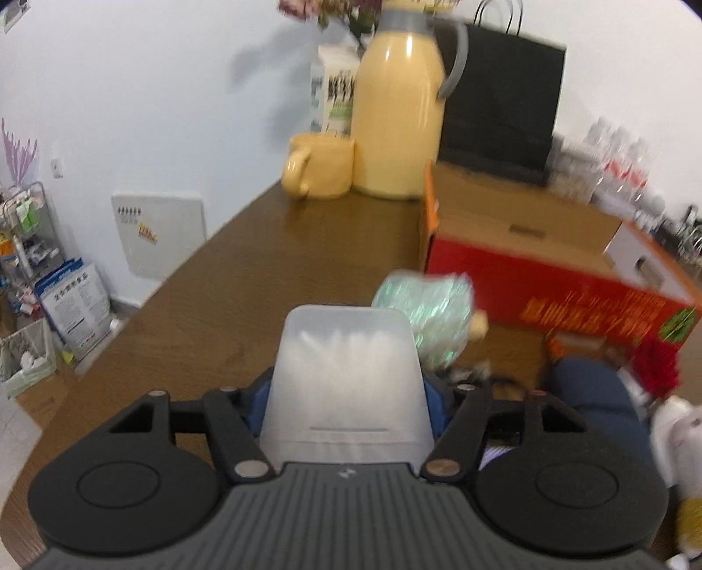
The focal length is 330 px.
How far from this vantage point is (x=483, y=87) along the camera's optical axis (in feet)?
1.524

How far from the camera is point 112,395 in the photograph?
0.174m

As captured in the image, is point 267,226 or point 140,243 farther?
point 140,243

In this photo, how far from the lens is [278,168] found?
74.9cm

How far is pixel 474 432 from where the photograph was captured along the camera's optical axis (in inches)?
2.88

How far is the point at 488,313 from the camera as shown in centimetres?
24.6

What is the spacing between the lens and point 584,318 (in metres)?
0.227

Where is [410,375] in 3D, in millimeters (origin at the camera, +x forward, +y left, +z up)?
(121, -24, -32)

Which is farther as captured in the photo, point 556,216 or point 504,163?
point 504,163

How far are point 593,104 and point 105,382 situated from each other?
913 mm

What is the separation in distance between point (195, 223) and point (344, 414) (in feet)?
3.062

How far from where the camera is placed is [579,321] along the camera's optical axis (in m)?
0.230

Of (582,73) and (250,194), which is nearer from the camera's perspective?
(582,73)

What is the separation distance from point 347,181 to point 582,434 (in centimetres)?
45.4

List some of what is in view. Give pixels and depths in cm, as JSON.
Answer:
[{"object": "red cardboard tray", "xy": [549, 290], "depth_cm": 21.9}, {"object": "frosted translucent plastic box", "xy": [347, 377], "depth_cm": 11.9}, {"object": "brown wooden table", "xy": [246, 307], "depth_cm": 25.7}]

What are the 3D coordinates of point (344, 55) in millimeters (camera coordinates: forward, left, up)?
(443, 8, 395)

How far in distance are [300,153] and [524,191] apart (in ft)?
0.998

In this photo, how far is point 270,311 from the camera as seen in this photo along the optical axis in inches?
10.05
